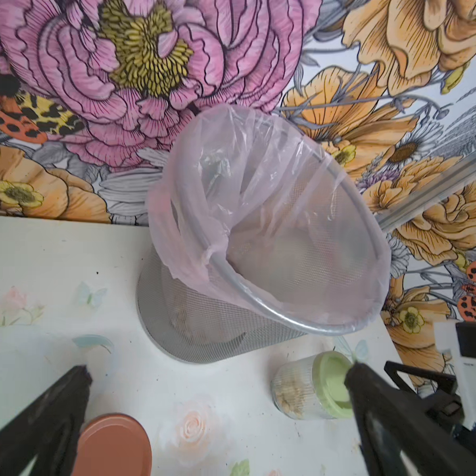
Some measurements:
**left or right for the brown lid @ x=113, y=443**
left

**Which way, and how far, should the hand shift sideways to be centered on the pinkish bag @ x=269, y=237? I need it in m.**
0.079 metres right

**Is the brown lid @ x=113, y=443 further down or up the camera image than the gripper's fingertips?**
down

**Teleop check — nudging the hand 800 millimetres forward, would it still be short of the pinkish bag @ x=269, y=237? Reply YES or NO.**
NO

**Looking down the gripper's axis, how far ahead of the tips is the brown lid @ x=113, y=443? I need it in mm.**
79 millimetres

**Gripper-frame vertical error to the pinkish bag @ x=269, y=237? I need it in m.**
0.126 metres down

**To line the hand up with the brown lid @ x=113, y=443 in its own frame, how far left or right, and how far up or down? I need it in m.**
0.104 metres left / 0.197 metres down

